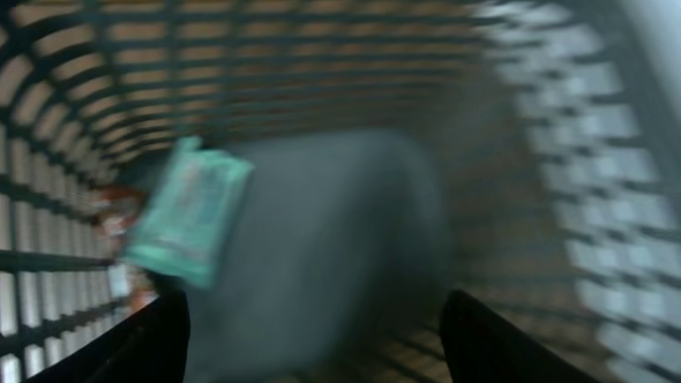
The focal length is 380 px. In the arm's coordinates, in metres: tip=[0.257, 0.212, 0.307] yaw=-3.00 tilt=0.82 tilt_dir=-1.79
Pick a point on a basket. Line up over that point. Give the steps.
Basket: pixel (231, 68)
Where the gripper would land: (201, 296)
Gap right in the image ≈ -0.010 m (measured in the arm's xy plane; from this camera angle, the point appears right of the landing spot)
Gap up in the image ≈ 0.151 m
Image right, in the arm's axes = (cos(yaw), sin(yaw)) = (cos(-3.00), sin(-3.00)) = (-0.990, -0.141)
Image up, in the arm's axes = (-sin(yaw), cos(yaw)) = (0.141, -0.990)
Move = gap right * image right + gap up * image up = -0.010 * (-0.990, -0.141) + 0.151 * (0.141, -0.990) = (0.031, -0.148) m
Goal = tip + move = (0.257, 0.212) + (0.031, -0.148) = (0.288, 0.064) m
Distance to move = sqrt(0.031^2 + (-0.148)^2) = 0.151 m
Lined up to begin with (within 0.02 m)? 0.151 >= 0.02, so no
